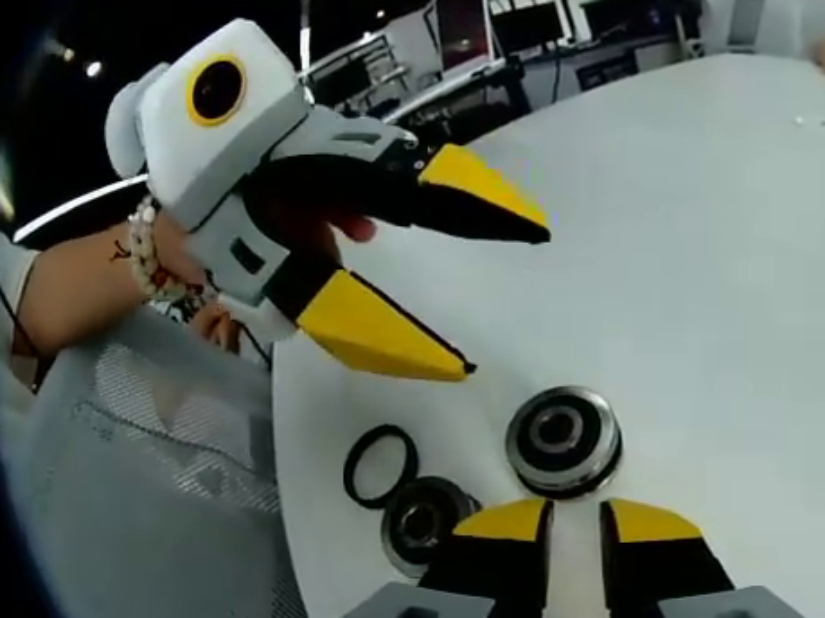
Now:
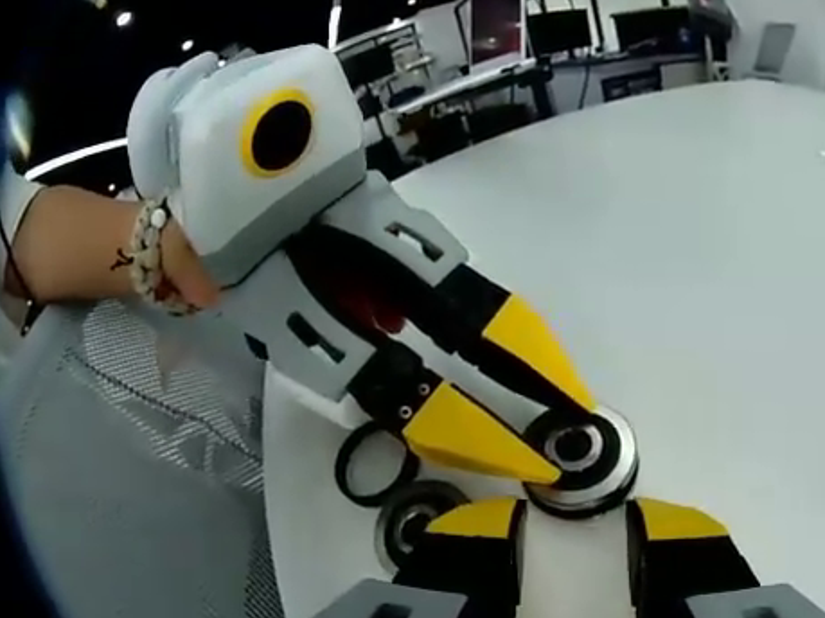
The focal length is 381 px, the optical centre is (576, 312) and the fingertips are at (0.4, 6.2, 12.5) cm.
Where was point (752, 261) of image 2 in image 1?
[727, 235]
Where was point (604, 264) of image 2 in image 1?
[584, 254]
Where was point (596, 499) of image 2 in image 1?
[578, 479]
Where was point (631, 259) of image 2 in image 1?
[610, 245]
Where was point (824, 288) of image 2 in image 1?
[801, 255]
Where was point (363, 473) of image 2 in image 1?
[370, 477]
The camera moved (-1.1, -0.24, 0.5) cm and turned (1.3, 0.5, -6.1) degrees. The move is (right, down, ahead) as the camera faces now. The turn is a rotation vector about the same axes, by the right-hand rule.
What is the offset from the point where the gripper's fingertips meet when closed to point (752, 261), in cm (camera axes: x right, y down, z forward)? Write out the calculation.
Match in image 1: (727, 235)
Lens distortion: too large to triangulate
Depth by eye ≈ 21.7 cm
Right of the camera ≈ 10.9 cm
Down from the camera ≈ -3.2 cm
Offset = (right, down, depth) - fingertips = (10.9, -3.2, 21.7) - (0.4, 6.2, 12.5) = (10.5, -9.4, 9.2) cm
Between the fingers? no
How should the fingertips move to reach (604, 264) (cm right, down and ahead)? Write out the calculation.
Match in image 1: (584, 254)
Lens distortion: small
Corrected for the turn = (584, 254) rotated by (-1.3, -0.5, 6.1) degrees = (586, 264)
Disparity in x = 586 - 604 = -18 px
Pixels from centre = 586 - 576 = 10 px
Depth = (focal length * move right - pixels from centre * move ahead) / disparity = (381 * (-1.1) - 10 * 0.5) / (-18) = (-419.1 - 5) / (-18) = -424.1 / (-18) = 23.6 cm
Right of the camera = (x - centre x) * depth / focal length = (604 - 576) * 23.6 / 381 = 1.7 cm
Down from the camera = (y - centre y) * depth / focal length = (264 - 312) * 23.6 / 381 = -3.0 cm
Offset = (right, down, depth) - fingertips = (1.7, -3.0, 23.6) - (0.4, 6.2, 12.5) = (1.3, -9.2, 11.1) cm
Between the fingers? no
